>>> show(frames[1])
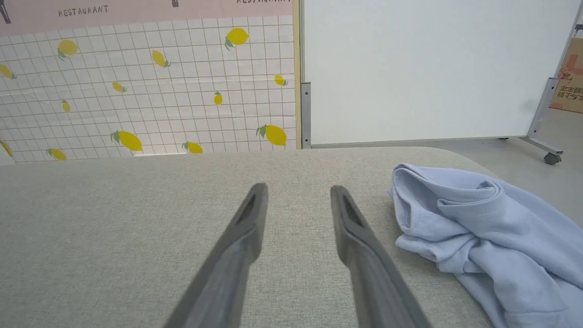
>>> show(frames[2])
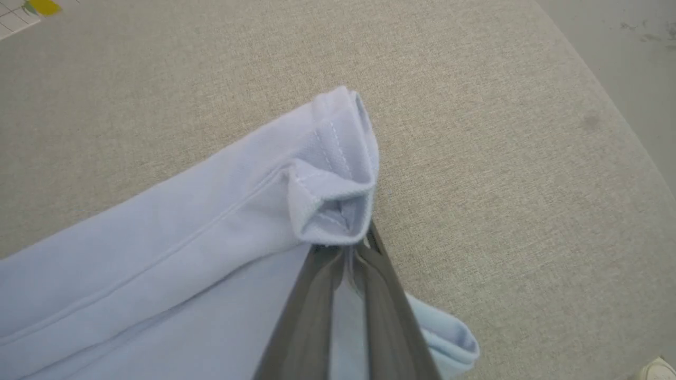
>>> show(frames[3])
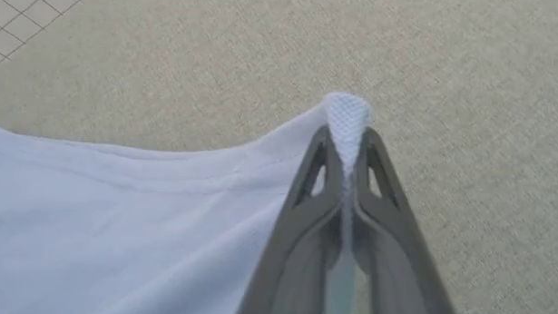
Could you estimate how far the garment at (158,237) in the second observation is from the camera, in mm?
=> 157
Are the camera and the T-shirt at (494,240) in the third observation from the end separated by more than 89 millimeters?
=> Yep.
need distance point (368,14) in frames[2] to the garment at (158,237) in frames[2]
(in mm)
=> 228
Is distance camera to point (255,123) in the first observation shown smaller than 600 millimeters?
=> Nope.
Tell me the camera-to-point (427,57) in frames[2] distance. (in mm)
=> 199
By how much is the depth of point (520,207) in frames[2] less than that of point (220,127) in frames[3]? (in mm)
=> 127
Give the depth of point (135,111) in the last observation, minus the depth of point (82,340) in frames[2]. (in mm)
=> 183
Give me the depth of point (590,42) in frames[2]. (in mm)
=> 204
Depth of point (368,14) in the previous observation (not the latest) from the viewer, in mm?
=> 215
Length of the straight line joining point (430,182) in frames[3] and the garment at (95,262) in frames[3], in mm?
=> 200
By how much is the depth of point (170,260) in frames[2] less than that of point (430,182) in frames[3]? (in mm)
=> 76
